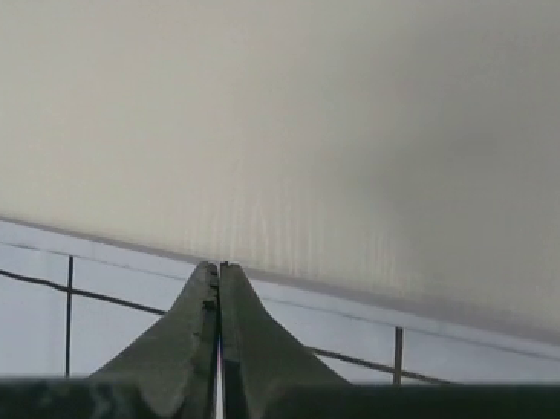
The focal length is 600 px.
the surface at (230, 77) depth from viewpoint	256 millimeters
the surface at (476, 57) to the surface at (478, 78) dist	7 millimeters
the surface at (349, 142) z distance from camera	236 millimeters
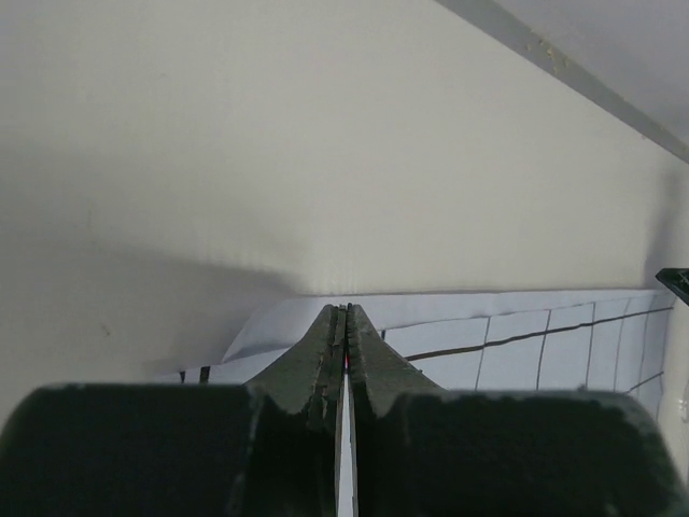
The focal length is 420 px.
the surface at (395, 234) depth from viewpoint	197 millimeters
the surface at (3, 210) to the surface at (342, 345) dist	93 millimeters
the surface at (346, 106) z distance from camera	172 millimeters
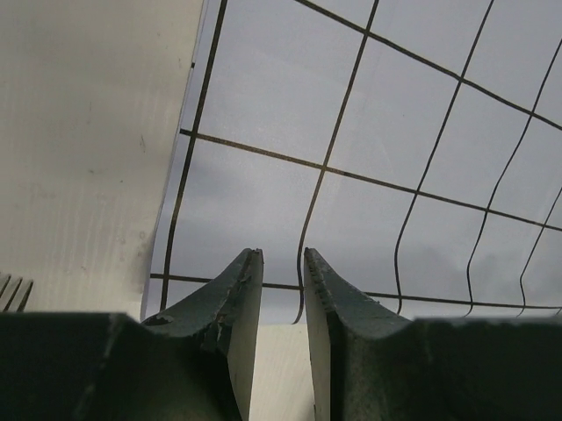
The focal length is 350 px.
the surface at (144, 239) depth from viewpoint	193 millimeters
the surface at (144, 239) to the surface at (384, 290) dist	180 millimeters
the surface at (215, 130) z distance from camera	188 millimeters
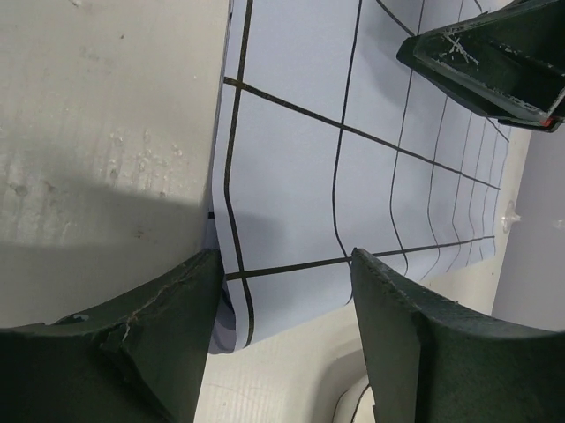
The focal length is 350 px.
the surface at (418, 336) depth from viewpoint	72 millimeters
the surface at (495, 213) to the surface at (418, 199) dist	377 millimeters
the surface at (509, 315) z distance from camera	773 millimeters
